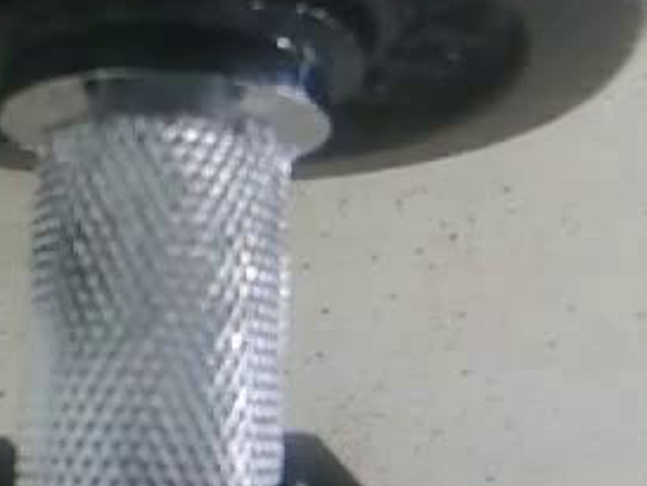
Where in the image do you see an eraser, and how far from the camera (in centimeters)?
I can't spot any eraser.
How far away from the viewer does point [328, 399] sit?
It's roughly 19.1 centimeters from the lens.
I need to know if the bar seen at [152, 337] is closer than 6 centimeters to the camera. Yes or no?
no
